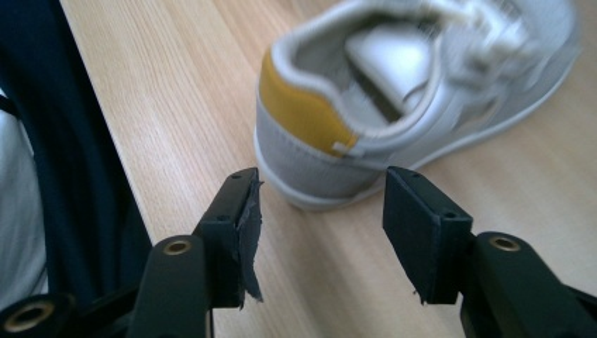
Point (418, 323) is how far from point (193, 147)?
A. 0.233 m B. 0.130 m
B.
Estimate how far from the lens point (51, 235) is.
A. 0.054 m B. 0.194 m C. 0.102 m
B.
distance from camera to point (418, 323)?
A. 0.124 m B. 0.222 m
A.
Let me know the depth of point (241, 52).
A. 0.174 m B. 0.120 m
A.
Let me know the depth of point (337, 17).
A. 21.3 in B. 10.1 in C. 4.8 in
C.
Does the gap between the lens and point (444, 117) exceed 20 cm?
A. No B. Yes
A.
